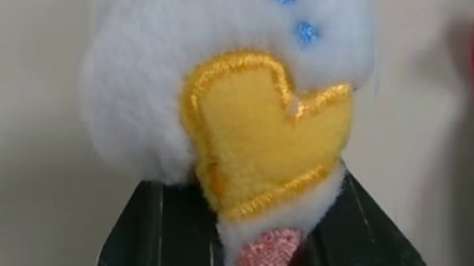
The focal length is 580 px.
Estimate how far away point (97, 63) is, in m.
0.074
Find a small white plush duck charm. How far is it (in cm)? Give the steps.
Position in the image: (231, 54)
Opposite edges: (82, 103), (343, 176)
Size in the image = √((343 − 82)² + (176 − 103)²) = 271 px
True size ≈ 3.5 cm
Distance = focal length × true size / size in the image = 580 × 3.5 / 271 = 7.5 cm
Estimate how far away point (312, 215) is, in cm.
7.0
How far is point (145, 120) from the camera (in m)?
0.070
